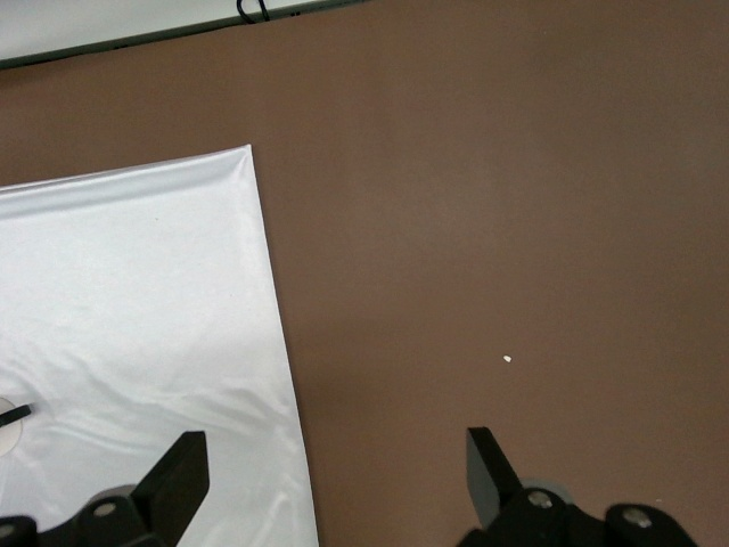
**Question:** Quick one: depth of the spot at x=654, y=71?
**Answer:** About 60.8 centimeters

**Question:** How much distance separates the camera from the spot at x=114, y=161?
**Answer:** About 61.7 centimeters

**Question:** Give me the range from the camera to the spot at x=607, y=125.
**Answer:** About 61.0 centimeters

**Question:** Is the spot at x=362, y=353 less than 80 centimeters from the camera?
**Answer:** Yes

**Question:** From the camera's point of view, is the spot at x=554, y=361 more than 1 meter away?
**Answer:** No

